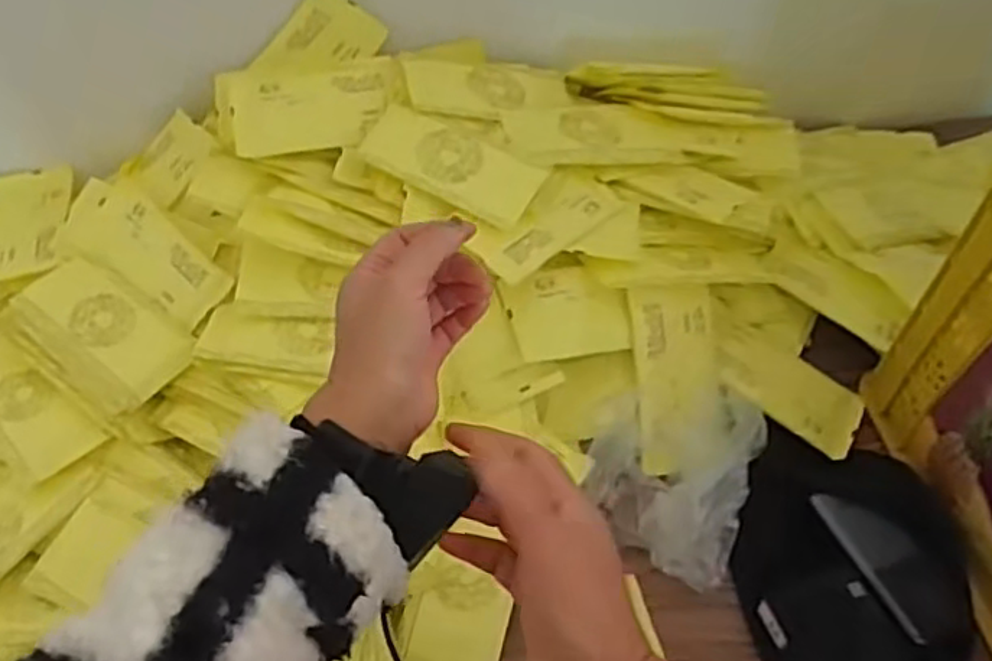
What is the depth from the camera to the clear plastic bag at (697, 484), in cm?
68.6
